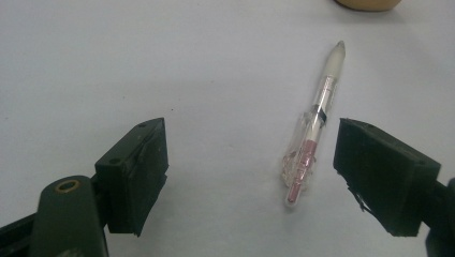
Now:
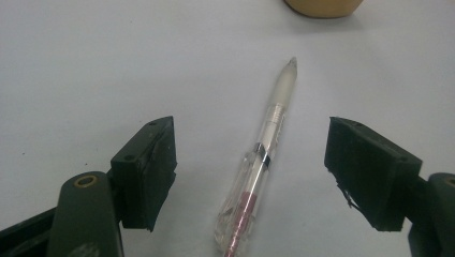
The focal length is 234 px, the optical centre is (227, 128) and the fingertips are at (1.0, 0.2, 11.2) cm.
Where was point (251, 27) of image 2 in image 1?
[302, 15]
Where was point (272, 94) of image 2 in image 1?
[322, 70]
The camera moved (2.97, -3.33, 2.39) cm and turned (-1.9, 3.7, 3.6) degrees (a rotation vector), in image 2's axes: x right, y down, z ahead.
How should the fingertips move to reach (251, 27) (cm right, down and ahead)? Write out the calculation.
Same point in image 1: (302, 15)
Lens distortion: small
With the camera's turn undone = (302, 15) rotated by (1.9, -3.7, -3.6) degrees = (279, 3)
Shift in x = 279 - 251 = 28 px
Pixels from centre = 279 - 227 = 52 px
Depth = (focal length · move right - pixels from centre · move ahead) / shift = (234 · 2.97 - 52 · 2.39) / 28 = (694.98 - 124.28) / 28 = 570.7 / 28 = 20.4 cm
Right of the camera = (x - centre x) · depth / focal length = (251 - 227) · 20.4 / 234 = 2.1 cm
Down from the camera = (y - centre y) · depth / focal length = (27 - 128) · 20.4 / 234 = -8.8 cm
Offset = (right, down, depth) - fingertips = (2.1, -8.8, 20.4) - (1.0, 0.2, 11.2) = (1.1, -9.0, 9.2) cm
Between the fingers? no
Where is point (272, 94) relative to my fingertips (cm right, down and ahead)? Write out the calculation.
Same point in image 1: (322, 70)
Lens distortion: small
With the camera's turn undone = (322, 70) rotated by (1.9, -3.7, -3.6) degrees = (302, 58)
Shift in y = 58 - 94 = -36 px
Pixels from centre = 58 - 128 = -70 px
Depth = (focal length · move down - pixels from centre · move ahead) / shift = (234 · (-3.33) - (-70) · 2.39) / (-36) = (-779.22 - (-167.3)) / (-36) = -611.92 / (-36) = 17.0 cm
Right of the camera = (x - centre x) · depth / focal length = (272 - 227) · 17.0 / 234 = 3.3 cm
Down from the camera = (y - centre y) · depth / focal length = (94 - 128) · 17.0 / 234 = -2.5 cm
Offset = (right, down, depth) - fingertips = (3.3, -2.5, 17.0) - (1.0, 0.2, 11.2) = (2.3, -2.7, 5.8) cm
Between the fingers? no
